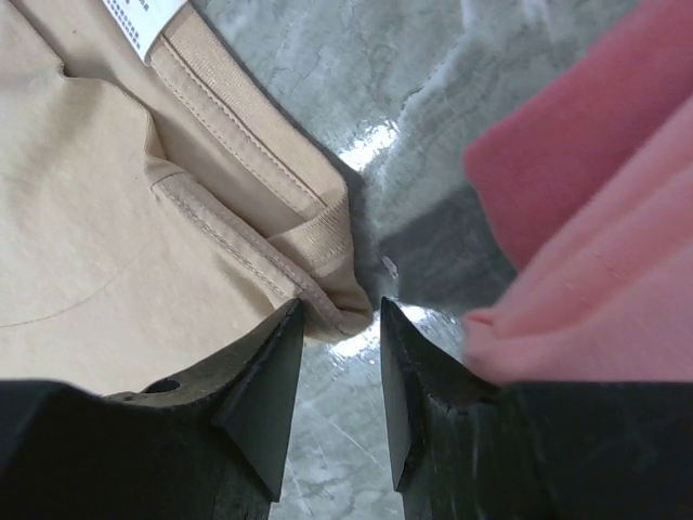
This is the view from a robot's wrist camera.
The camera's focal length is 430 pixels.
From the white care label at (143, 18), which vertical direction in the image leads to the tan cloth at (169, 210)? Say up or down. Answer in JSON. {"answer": "down"}
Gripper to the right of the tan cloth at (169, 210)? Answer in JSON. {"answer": true}
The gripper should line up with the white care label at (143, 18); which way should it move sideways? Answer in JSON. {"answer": "left"}
